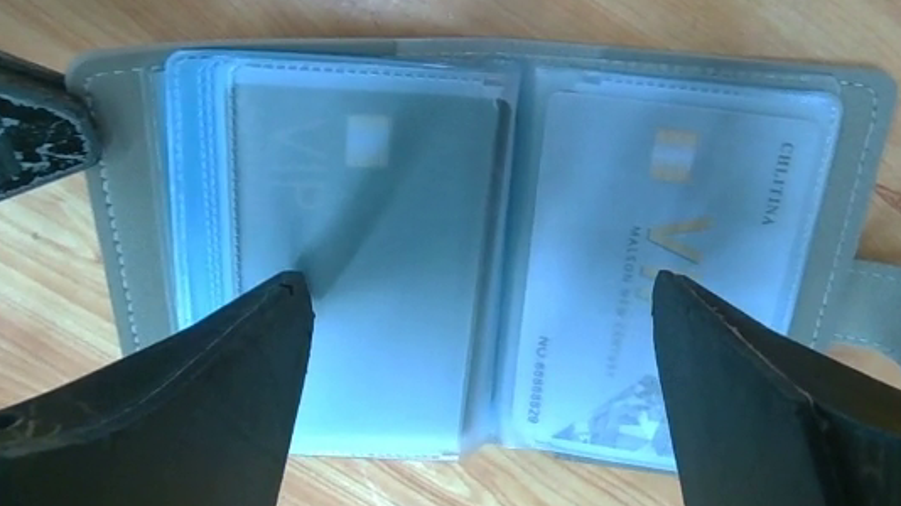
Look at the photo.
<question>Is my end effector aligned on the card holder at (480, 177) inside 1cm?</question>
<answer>no</answer>
